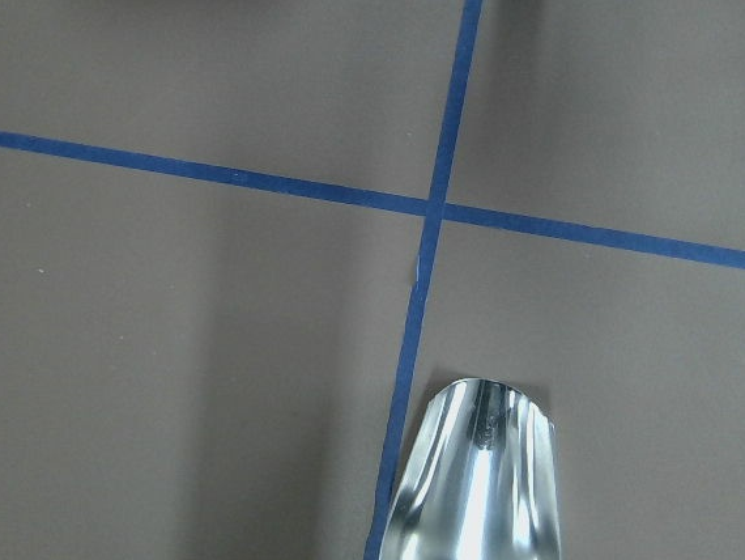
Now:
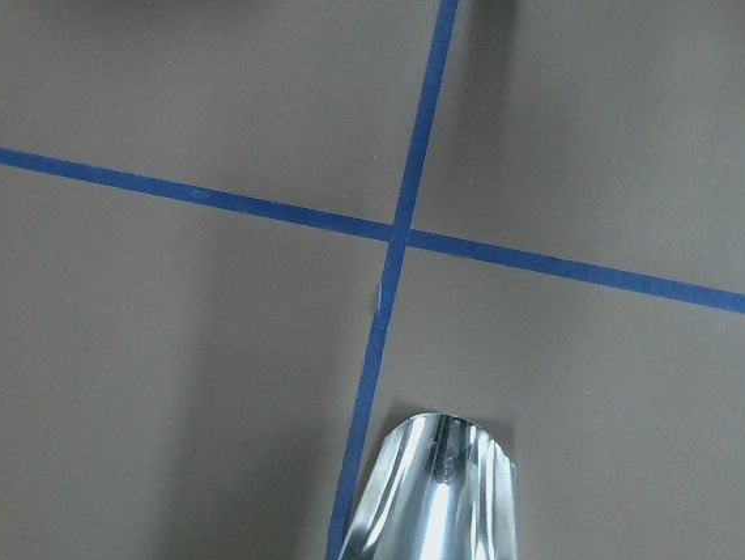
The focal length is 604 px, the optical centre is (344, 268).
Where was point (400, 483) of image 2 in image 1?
[444, 446]
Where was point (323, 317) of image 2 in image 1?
[363, 291]
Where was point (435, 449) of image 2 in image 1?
[476, 412]
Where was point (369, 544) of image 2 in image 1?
[416, 504]
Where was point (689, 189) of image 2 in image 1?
[717, 154]
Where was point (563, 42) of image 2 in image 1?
[592, 14]
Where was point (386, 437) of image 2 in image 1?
[429, 402]
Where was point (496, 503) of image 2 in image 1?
[536, 461]
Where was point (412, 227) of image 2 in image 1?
[447, 201]
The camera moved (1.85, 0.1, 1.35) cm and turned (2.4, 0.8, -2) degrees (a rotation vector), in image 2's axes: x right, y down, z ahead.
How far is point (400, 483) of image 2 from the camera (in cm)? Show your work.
Match in image 1: (444, 446)
Lens distortion: small
Corrected for the turn = (444, 446) rotated by (-2.4, -0.8, 2) degrees = (430, 477)
Shift in x = 430 - 400 = 30 px
Pixels from centre = 430 - 344 = 86 px
Depth = (focal length * move right - pixels from centre * move ahead) / shift = (604 * 1.85 - 86 * 1.35) / 30 = (1117.4 - 116.1) / 30 = 1001.3 / 30 = 33.4 cm
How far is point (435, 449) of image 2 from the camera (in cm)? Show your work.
Match in image 1: (476, 412)
Lens distortion: small
Corrected for the turn = (476, 412) rotated by (-2.4, -0.8, 2) degrees = (463, 443)
Shift in x = 463 - 435 = 28 px
Pixels from centre = 463 - 344 = 119 px
Depth = (focal length * move right - pixels from centre * move ahead) / shift = (604 * 1.85 - 119 * 1.35) / 28 = (1117.4 - 160.65) / 28 = 956.75 / 28 = 34.2 cm
